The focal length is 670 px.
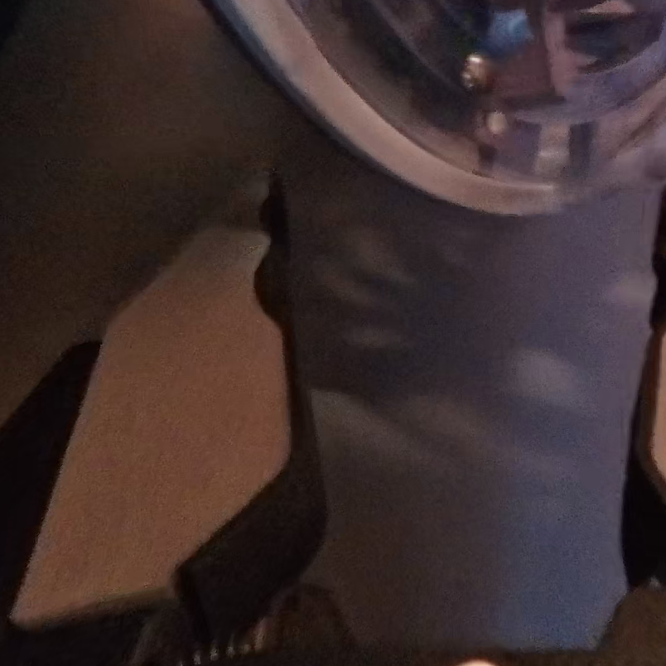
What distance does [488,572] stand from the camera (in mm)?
157

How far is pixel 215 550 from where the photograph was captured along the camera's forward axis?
0.071 meters

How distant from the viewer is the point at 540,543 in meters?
0.160

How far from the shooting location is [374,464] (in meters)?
0.153

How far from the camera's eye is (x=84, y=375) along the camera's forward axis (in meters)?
0.094

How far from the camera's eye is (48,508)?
7.8cm

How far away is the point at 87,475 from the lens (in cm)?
8.1

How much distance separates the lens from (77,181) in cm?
14.6

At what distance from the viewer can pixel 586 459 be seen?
0.544 ft
